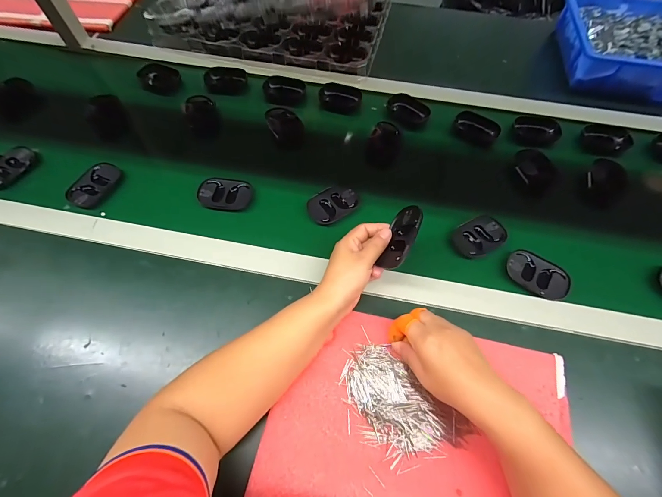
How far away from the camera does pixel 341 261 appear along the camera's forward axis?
1.274 ft

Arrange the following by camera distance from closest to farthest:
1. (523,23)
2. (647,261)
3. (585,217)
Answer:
(647,261) < (585,217) < (523,23)

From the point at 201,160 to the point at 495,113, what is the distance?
58.3 cm

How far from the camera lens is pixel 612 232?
526 millimetres

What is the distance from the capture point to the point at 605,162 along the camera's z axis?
1.763ft

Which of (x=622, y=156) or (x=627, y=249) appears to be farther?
(x=622, y=156)

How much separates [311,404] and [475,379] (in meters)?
0.18

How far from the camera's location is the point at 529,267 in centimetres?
46.7

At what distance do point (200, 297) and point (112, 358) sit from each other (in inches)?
4.98

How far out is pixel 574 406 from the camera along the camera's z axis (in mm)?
388

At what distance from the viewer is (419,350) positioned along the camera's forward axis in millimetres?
339

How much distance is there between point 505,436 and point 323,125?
593 millimetres

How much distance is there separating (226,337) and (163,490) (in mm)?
206

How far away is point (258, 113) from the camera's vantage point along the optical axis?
643 millimetres

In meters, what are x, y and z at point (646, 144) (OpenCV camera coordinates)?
(0.593, -0.195, 0.583)

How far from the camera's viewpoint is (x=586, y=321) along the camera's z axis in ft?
1.42

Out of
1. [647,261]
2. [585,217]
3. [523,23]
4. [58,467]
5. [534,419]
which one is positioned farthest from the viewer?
[523,23]

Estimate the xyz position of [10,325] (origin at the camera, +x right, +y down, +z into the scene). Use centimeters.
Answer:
(-42.7, 10.2, 41.3)

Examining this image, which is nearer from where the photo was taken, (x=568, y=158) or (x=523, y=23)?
(x=568, y=158)

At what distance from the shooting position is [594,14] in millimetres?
718

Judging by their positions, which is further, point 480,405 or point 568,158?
point 568,158

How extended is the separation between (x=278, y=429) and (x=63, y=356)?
0.29 metres

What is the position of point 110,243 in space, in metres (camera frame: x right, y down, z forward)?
(-0.331, -0.008, 0.464)
